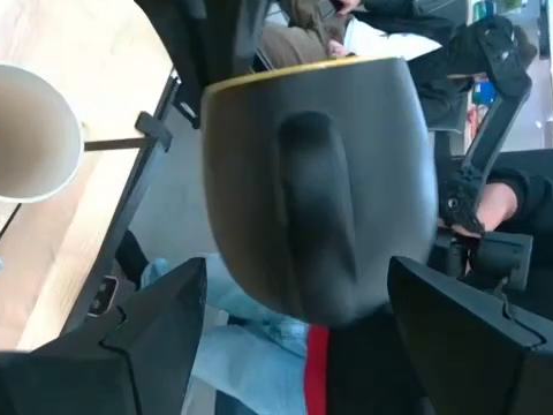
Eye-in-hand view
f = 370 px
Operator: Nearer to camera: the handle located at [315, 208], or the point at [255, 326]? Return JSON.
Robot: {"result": "handle located at [315, 208]"}
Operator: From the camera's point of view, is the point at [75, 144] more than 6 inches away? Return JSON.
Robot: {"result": true}
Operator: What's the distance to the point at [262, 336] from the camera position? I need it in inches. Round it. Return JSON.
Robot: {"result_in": 33}
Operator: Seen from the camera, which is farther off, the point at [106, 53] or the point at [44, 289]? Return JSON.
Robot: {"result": "point at [106, 53]"}
